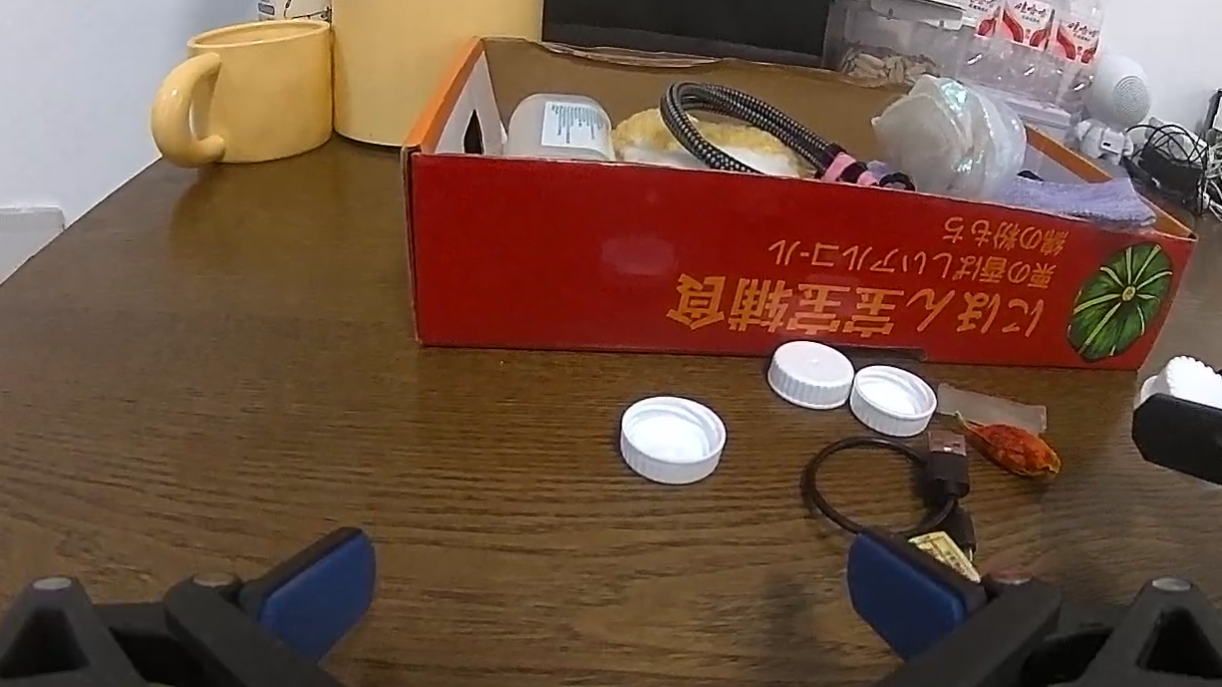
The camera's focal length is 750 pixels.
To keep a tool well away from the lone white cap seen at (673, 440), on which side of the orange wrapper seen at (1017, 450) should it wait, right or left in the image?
right

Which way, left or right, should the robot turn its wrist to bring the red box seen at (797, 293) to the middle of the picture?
right

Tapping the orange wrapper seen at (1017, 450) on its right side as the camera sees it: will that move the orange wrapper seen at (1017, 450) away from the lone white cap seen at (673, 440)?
no

